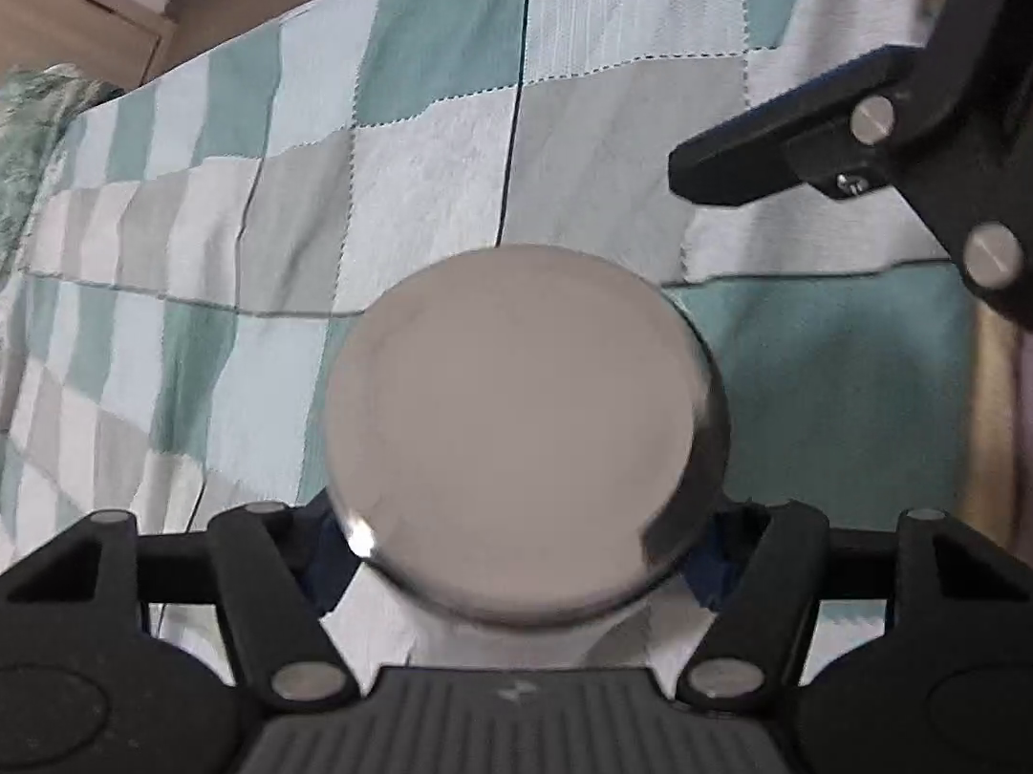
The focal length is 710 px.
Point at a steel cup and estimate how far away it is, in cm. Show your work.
Position in the image: (524, 435)
Edges: (325, 437), (728, 437)
Apparent size = 728 - 325 = 403 px
Real size ≈ 6.0 cm
Distance from the camera = focal length * real size / apparent size = 710 * 6.0 / 403 = 10.6 cm
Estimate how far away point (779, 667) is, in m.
0.06
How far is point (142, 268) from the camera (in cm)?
48.3
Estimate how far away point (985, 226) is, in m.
0.06
